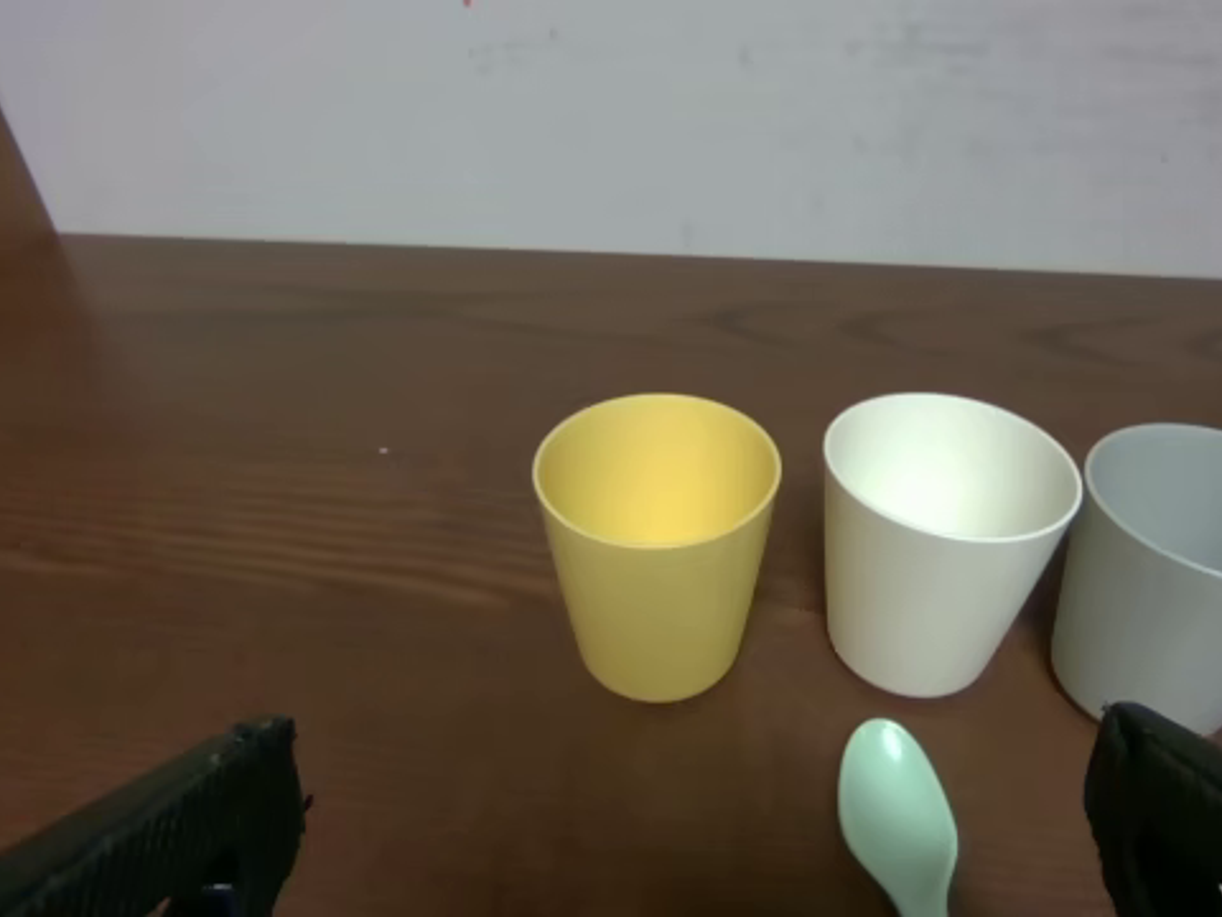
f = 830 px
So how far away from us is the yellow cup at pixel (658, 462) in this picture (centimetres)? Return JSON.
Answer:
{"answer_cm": 29.3}
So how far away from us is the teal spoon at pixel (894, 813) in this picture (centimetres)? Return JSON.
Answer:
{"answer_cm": 23.9}
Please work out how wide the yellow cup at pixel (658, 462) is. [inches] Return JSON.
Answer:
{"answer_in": 2.6}
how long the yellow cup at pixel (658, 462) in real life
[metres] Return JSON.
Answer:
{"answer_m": 0.101}
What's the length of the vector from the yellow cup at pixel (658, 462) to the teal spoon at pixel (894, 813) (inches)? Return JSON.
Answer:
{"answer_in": 5.3}
